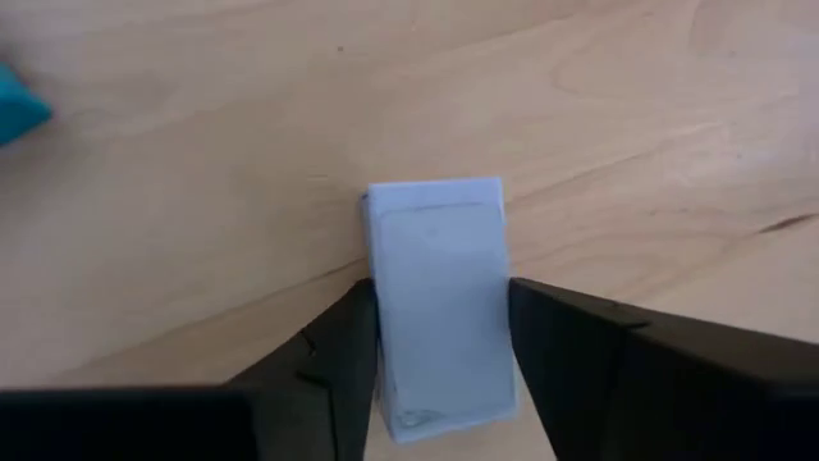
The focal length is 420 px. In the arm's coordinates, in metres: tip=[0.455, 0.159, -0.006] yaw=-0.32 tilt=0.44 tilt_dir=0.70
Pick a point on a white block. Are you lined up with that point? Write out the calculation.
White block: pixel (442, 300)
Spot straight below the gripper: (448, 301)
Error right in the image ≈ -0.005 m
Error up in the image ≈ 0.003 m
Image right, in the arm's axes = (cos(yaw), sin(yaw)) = (cos(-0.32), sin(-0.32)) = (0.949, -0.315)
Image up, in the arm's axes = (-sin(yaw), cos(yaw)) = (0.315, 0.949)
Move = error right × image right + error up × image up = -0.005 × (0.949, -0.315) + 0.003 × (0.315, 0.949) = (-0.004, 0.004) m
Goal = tip + move = (0.455, 0.159) + (-0.004, 0.004) = (0.451, 0.163) m
Length of the move = √((-0.004)² + 0.004²) = 0.006 m
Lined up (within 0.02 m)? 0.006 < 0.02, so yes
